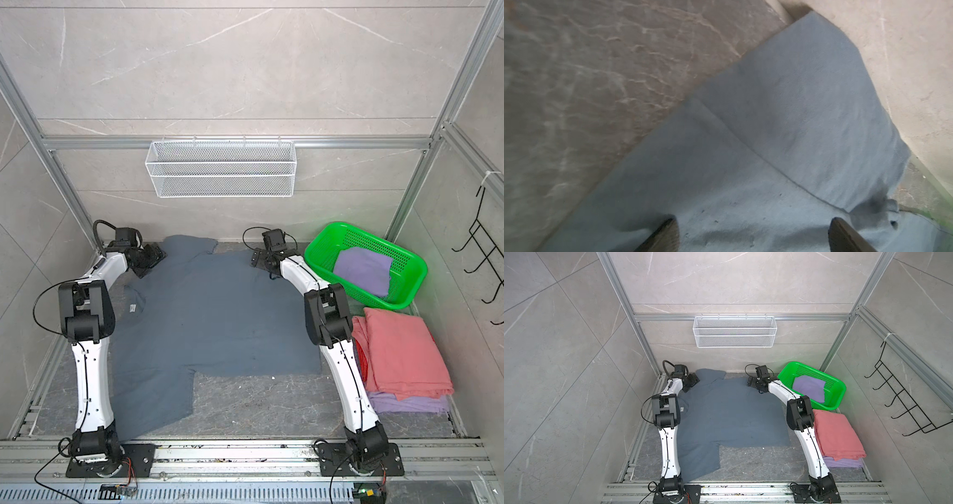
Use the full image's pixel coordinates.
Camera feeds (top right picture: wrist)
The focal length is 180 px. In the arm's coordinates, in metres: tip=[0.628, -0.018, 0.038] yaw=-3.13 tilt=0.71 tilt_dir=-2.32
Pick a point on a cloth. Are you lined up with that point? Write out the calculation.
Cloth: pixel (775, 114)
Where the gripper would land if lowered straight down: (735, 218)
Error right in the image ≈ 0.028 m
Error up in the image ≈ 0.060 m
Image right, in the arm's axes = (cos(yaw), sin(yaw)) = (cos(-3.13), sin(-3.13)) = (-1.000, -0.012)
Image up, in the arm's axes = (-sin(yaw), cos(yaw)) = (0.012, -1.000)
Move = error right × image right + error up × image up = 0.028 × (-1.000, -0.012) + 0.060 × (0.012, -1.000) = (-0.027, -0.060) m
Target = tip + move = (0.628, -0.018) + (-0.027, -0.060) = (0.601, -0.078) m
Distance to move = √((-0.027)² + (-0.060)²) = 0.066 m
Lined up (within 0.02 m)? 0.066 ≥ 0.02, so no
